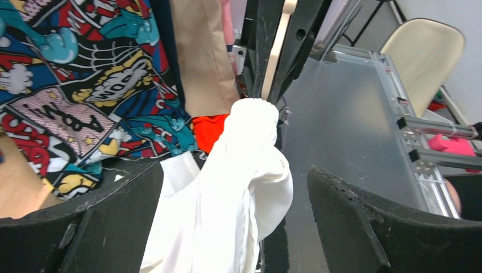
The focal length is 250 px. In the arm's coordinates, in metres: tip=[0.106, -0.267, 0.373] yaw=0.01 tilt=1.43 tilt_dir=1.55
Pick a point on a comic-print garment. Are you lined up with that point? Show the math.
Comic-print garment: pixel (92, 109)
Going straight down, the gripper lands at: (232, 168)
Gap right in the image ≈ -0.217 m
Gap up in the image ≈ 0.231 m
Image right, in the arm's axes = (cos(yaw), sin(yaw)) = (cos(0.01), sin(0.01)) = (1.000, 0.010)
Image up, in the arm's axes = (-sin(yaw), cos(yaw)) = (-0.010, 1.000)
Move = gap right × image right + gap up × image up = -0.217 × (1.000, 0.010) + 0.231 × (-0.010, 1.000) = (-0.219, 0.229) m
Goal = tip + move = (0.106, -0.267) + (-0.219, 0.229) = (-0.113, -0.038) m
Length of the move = √((-0.219)² + 0.229²) = 0.317 m
Lined up (within 0.02 m)? 0.317 ≥ 0.02, so no
